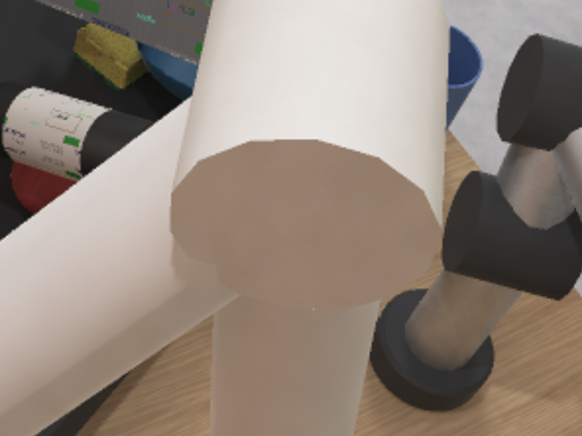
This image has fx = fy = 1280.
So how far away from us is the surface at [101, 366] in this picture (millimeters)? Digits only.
485
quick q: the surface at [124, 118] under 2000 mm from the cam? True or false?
True.
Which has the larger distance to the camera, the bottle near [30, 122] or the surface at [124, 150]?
bottle near [30, 122]
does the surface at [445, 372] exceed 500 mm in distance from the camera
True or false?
True.
